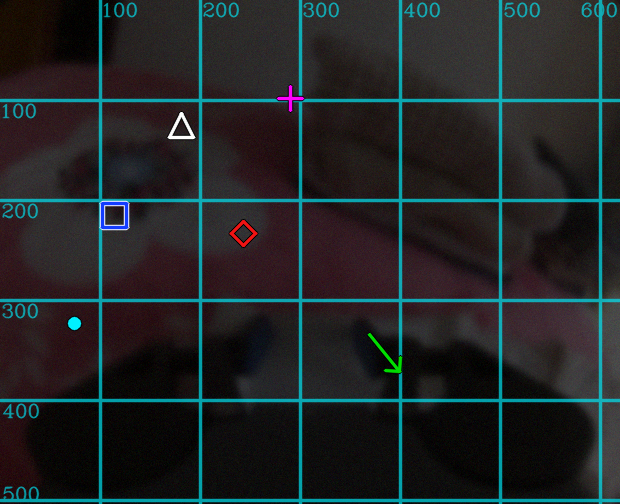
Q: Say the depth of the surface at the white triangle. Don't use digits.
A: twenty-seven centimetres
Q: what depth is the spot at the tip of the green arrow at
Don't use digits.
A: eight centimetres
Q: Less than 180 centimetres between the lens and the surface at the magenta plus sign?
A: yes
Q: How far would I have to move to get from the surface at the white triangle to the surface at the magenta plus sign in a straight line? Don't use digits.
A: ninety-one centimetres
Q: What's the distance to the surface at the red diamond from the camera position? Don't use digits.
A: nineteen centimetres
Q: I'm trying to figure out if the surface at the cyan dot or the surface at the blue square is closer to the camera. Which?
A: the surface at the cyan dot
